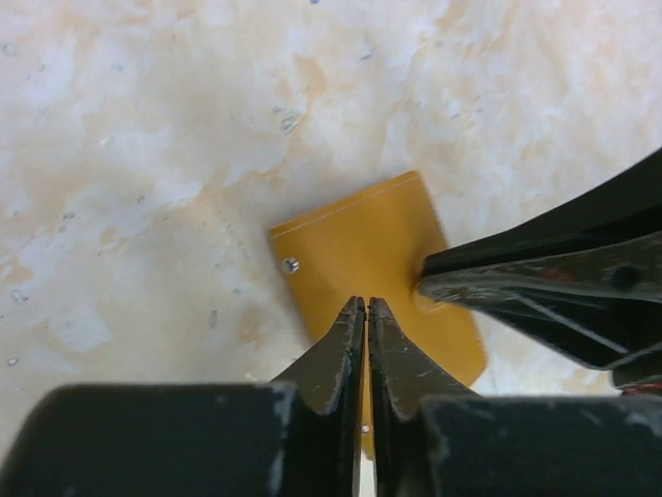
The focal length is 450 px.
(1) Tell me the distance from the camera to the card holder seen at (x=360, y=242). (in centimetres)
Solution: That's 18.8 cm.
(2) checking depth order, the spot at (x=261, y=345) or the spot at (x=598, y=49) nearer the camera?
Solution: The spot at (x=261, y=345) is in front.
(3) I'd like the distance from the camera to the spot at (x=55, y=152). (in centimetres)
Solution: Somewhere near 15.1 cm.
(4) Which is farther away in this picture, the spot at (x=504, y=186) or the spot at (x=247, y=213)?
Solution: Farther: the spot at (x=504, y=186)
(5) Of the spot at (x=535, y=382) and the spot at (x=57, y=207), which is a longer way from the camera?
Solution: It's the spot at (x=535, y=382).
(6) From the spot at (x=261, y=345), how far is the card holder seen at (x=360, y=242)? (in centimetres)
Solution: Somewhere around 5.7 cm.
